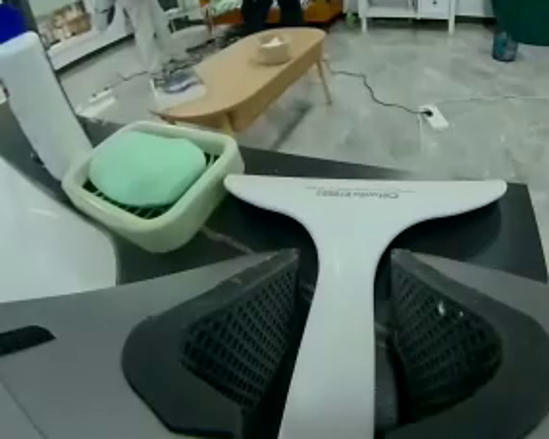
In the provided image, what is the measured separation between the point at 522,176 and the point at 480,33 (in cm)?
213.2

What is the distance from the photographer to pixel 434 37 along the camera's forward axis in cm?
207.3

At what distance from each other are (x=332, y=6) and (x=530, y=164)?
2679mm

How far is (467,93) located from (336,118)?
865 mm

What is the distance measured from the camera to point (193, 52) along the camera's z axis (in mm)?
2857

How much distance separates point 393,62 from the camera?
1863 mm

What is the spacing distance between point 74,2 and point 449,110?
16.616 feet

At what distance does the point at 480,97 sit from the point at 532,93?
15.34 inches

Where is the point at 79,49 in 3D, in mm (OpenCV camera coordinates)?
(-2964, -2173, 3500)

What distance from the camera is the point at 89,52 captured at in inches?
143.17

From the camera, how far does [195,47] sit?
9.779 ft

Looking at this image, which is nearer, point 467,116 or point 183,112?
point 183,112

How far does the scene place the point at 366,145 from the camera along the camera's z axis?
1.332 m

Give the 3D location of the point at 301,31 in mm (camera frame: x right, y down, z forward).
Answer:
(117, -1009, 1363)

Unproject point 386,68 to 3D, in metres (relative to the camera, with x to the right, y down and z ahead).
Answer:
(0.807, -1.076, 1.818)

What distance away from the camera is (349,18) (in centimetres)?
262.0

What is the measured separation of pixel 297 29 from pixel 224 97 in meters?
0.844

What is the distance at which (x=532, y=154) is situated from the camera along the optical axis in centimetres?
101.7

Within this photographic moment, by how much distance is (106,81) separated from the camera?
2710mm
